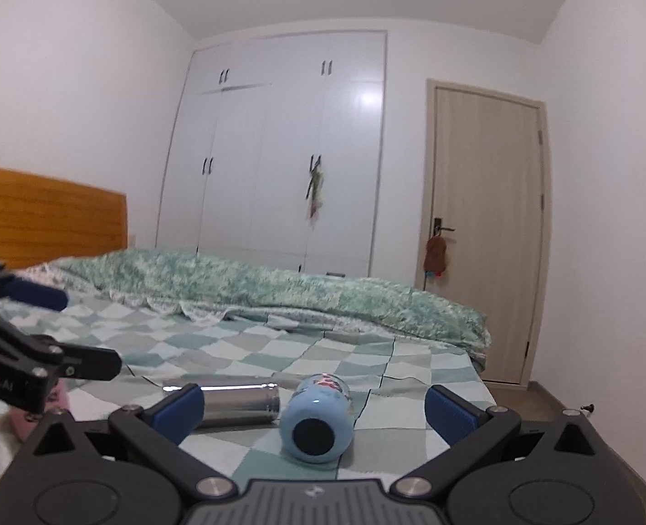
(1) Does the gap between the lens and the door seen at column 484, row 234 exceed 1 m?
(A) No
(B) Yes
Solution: (B)
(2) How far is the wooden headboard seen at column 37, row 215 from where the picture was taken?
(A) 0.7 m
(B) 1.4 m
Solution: (B)
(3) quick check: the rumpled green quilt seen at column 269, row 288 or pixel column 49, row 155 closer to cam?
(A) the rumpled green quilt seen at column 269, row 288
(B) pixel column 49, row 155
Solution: (A)
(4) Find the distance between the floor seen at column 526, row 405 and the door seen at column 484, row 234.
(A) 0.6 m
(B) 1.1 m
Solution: (B)
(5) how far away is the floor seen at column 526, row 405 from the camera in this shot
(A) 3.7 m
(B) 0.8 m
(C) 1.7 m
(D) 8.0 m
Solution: (C)
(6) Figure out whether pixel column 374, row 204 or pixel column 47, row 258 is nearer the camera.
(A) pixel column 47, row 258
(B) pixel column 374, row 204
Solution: (A)
